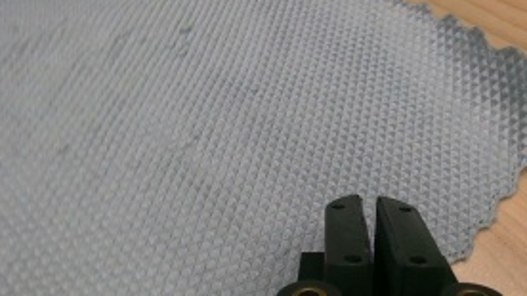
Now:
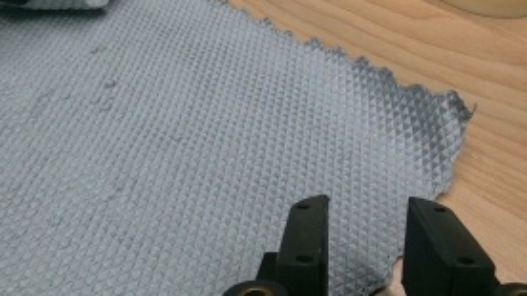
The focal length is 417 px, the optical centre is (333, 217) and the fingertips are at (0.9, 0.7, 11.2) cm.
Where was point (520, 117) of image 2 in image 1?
out of view
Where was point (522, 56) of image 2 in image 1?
out of view
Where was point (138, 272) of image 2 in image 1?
[216, 221]
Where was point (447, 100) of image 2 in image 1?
out of view
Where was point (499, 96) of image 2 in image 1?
out of view
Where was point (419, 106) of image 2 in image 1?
[511, 71]
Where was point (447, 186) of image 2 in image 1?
out of view
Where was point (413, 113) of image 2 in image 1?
[503, 79]
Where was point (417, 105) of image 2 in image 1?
[508, 71]
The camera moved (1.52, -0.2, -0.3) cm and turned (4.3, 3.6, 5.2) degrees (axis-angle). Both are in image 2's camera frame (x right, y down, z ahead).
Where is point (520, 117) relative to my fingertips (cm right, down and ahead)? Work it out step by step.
Same point in image 1: out of view, so can't triangulate
Depth ≈ 15.7 cm
Right of the camera = (x - centre x) * depth / focal length = (520 - 333) * 15.7 / 417 = 7.0 cm
Down from the camera = (y - centre y) * depth / focal length = (117 - 217) * 15.7 / 417 = -3.8 cm
From the fingertips = (right, down, depth) - fingertips = (7.0, -3.8, 15.7) - (0.9, 0.7, 11.2) = (6.1, -4.5, 4.5) cm
Between the fingers? no
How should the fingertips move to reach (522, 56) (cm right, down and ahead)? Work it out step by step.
Same point in image 1: out of view, so can't triangulate
Depth ≈ 17.8 cm
Right of the camera = (x - centre x) * depth / focal length = (522 - 333) * 17.8 / 417 = 8.1 cm
Down from the camera = (y - centre y) * depth / focal length = (56 - 217) * 17.8 / 417 = -6.9 cm
From the fingertips = (right, down, depth) - fingertips = (8.1, -6.9, 17.8) - (0.9, 0.7, 11.2) = (7.2, -7.6, 6.6) cm
Between the fingers? no
